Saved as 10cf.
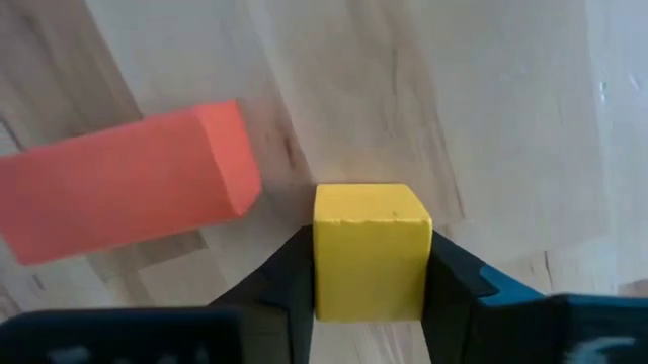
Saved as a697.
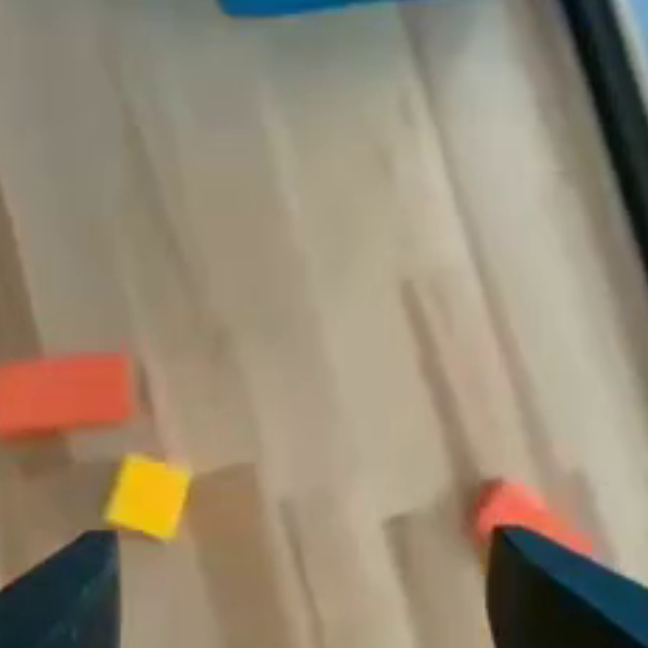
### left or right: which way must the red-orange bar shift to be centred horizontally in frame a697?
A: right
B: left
A: right

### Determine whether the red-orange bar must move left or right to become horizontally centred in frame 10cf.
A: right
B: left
A: right

